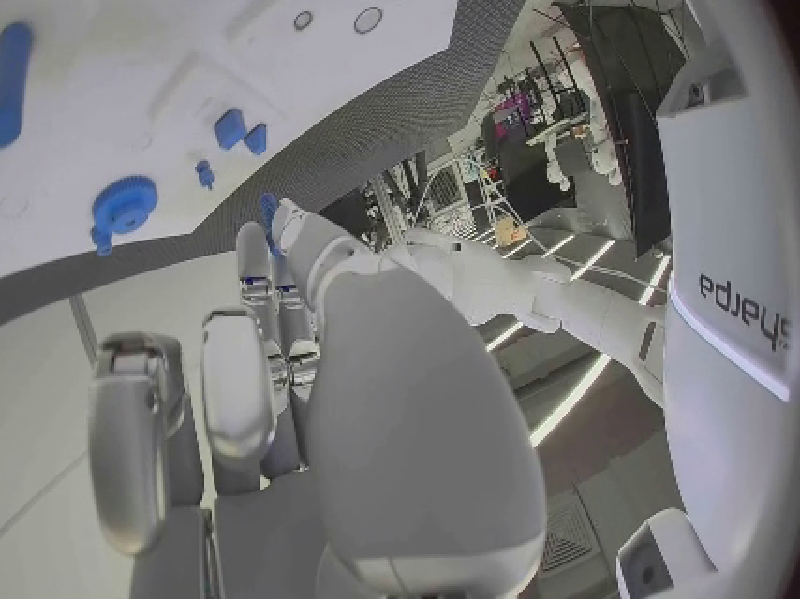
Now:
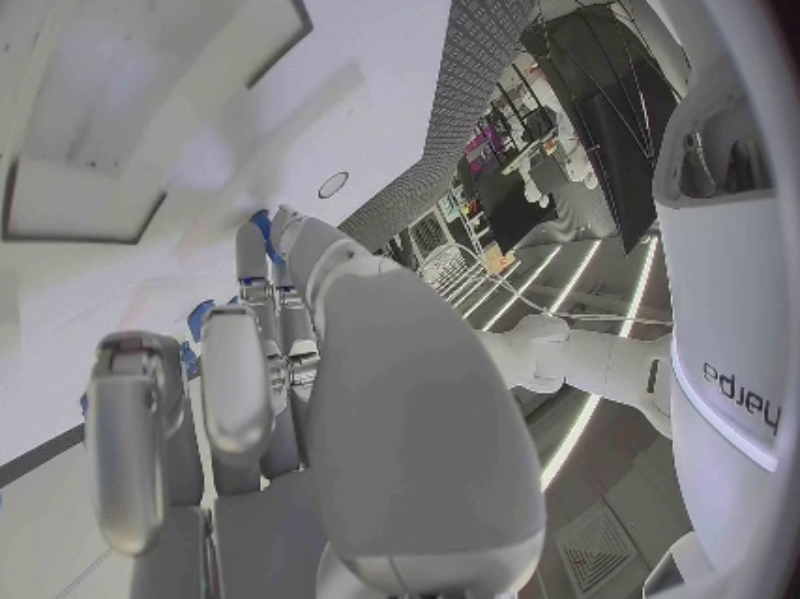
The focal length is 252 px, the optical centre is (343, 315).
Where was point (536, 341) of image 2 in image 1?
[537, 275]
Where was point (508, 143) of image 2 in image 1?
[538, 115]
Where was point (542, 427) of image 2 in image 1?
[528, 403]
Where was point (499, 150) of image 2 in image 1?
[527, 119]
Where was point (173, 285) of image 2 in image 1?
[212, 72]
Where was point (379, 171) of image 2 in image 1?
[404, 41]
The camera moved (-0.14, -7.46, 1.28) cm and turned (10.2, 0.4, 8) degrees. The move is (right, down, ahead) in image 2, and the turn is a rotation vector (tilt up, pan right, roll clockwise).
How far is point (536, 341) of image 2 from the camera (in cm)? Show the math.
Same point in image 1: (537, 275)
Lens distortion: too large to triangulate
Depth by eye ≈ 37.4 cm
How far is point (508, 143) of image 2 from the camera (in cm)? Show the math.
Same point in image 1: (538, 115)
Lens distortion: too large to triangulate
Depth by eye ≈ 196.1 cm
